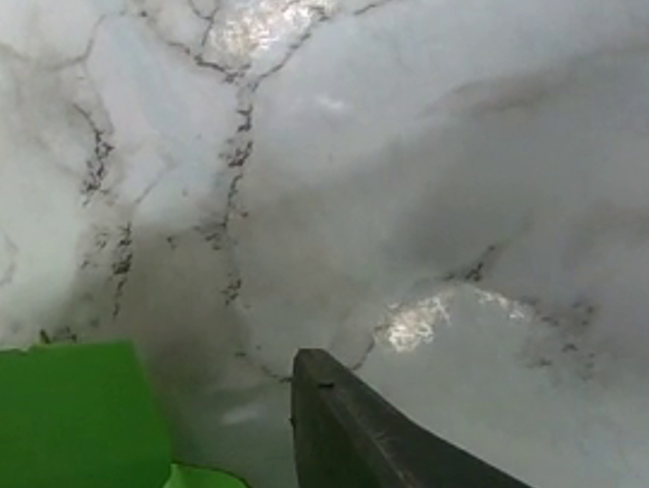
Input: Could you estimate how far the surface at (395,393) is from the camera?
[1] 0.032 m
[2] 0.180 m
[3] 0.056 m
[4] 0.101 m
Output: 2
Input: Compute the depth of the surface at (342,469) in camera coordinates.
[1] 0.193 m
[2] 0.111 m
Output: 2
Input: What is the Euclidean distance between the surface at (54,212) and the surface at (486,256)?
[1] 0.094 m
[2] 0.046 m
Output: 1
Input: Tell me the distance from the viewpoint to the surface at (554,469).
[1] 0.171 m
[2] 0.253 m
Output: 1
Input: If I'm looking through this camera, how far away is the surface at (311,318)?
[1] 0.181 m
[2] 0.377 m
[3] 0.262 m
Output: 1
Input: Any idea how far the surface at (395,393) is from the surface at (80,97)?
[1] 0.019 m
[2] 0.178 m
[3] 0.040 m
[4] 0.084 m
Output: 4
Input: Seen from the camera, which is farther off, the surface at (486,256) or the surface at (54,212)?
[1] the surface at (486,256)
[2] the surface at (54,212)
Output: 2
Input: What's the distance to the surface at (80,97) from the camera position?
[1] 0.118 m
[2] 0.185 m
[3] 0.290 m
Output: 2
